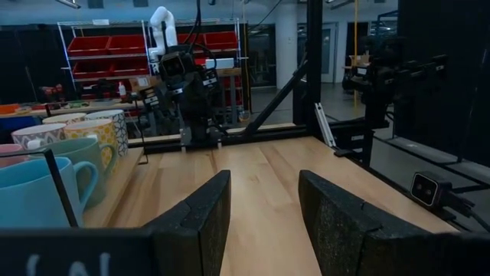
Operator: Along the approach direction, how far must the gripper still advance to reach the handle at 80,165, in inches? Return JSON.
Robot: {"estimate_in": 8}
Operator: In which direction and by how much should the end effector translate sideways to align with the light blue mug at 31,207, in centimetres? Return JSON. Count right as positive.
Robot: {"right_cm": -24}
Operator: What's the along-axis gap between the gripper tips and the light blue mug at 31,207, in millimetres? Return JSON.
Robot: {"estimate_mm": 128}
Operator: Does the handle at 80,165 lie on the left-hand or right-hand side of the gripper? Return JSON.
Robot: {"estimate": "left"}
